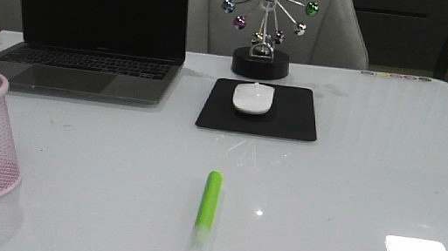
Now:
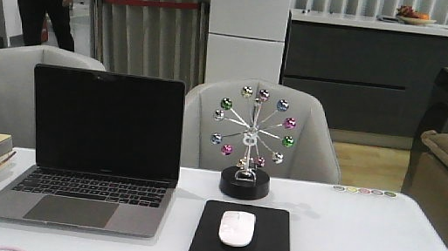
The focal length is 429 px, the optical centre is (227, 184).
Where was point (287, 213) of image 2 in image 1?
[310, 91]
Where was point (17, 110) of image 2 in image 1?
[6, 2]
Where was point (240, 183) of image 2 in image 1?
[256, 59]
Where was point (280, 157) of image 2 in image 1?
[303, 27]
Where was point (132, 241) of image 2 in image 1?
[132, 108]
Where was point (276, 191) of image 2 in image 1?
[296, 74]
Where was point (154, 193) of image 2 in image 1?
[157, 69]
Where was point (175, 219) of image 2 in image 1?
[181, 92]
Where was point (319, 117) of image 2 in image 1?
out of view
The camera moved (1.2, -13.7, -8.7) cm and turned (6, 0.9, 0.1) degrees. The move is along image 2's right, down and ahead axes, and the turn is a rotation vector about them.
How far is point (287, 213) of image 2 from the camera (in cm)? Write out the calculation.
Same point in image 1: (310, 91)
Lens distortion: small
Without the rotation = (310, 91) rotated by (-6, -0.9, -0.1) degrees = (302, 137)
Shift in y = 137 - 213 = -76 px
Pixels from centre = 137 - 184 = -47 px
Depth = (focal length * move down - pixels from centre * move ahead) / shift = (429 * (-13.7) - (-47) * (-8.7)) / (-76) = (-5877.3 - 408.9) / (-76) = -6286.2 / (-76) = 82.7 cm
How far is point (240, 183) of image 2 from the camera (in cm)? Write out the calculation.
Same point in image 1: (256, 59)
Lens distortion: small
Without the rotation = (256, 59) rotated by (-6, -0.9, -0.1) degrees = (248, 107)
Shift in y = 107 - 183 = -76 px
Pixels from centre = 107 - 184 = -77 px
Depth = (focal length * move down - pixels from centre * move ahead) / shift = (429 * (-13.7) - (-77) * (-8.7)) / (-76) = (-5877.3 - 669.9) / (-76) = -6547.2 / (-76) = 86.1 cm
